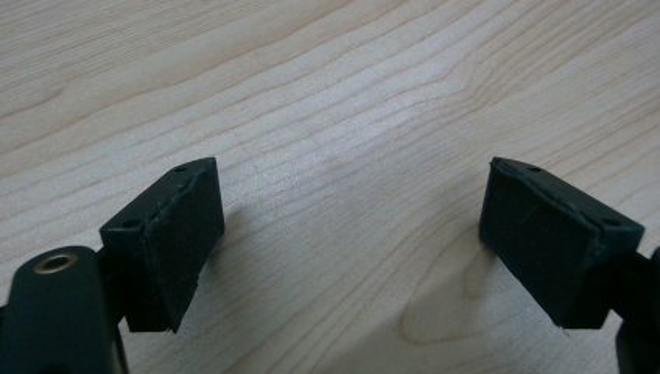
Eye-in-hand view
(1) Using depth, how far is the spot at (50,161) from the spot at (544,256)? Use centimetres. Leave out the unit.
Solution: 14.6
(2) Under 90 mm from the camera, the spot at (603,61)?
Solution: No
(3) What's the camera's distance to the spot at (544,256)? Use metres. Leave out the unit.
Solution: 0.074
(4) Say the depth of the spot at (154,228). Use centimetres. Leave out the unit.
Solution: 6.2
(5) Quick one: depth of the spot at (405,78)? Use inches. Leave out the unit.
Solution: 5.0
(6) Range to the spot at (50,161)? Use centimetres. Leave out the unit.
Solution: 11.0
